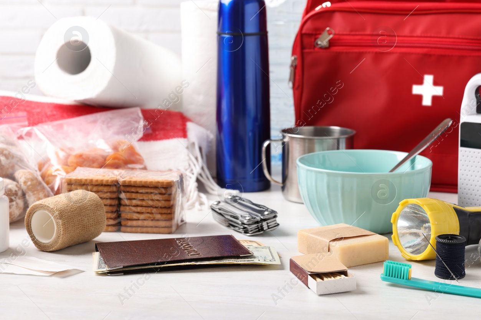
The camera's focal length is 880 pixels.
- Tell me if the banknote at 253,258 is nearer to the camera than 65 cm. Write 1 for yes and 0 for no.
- 0
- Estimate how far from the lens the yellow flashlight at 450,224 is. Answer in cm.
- 82.1 cm.
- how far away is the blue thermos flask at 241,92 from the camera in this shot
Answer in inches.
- 41.1 in.
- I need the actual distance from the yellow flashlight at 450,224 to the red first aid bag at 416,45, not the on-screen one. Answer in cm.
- 27.9 cm.
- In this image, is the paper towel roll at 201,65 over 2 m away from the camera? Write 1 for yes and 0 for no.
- 0
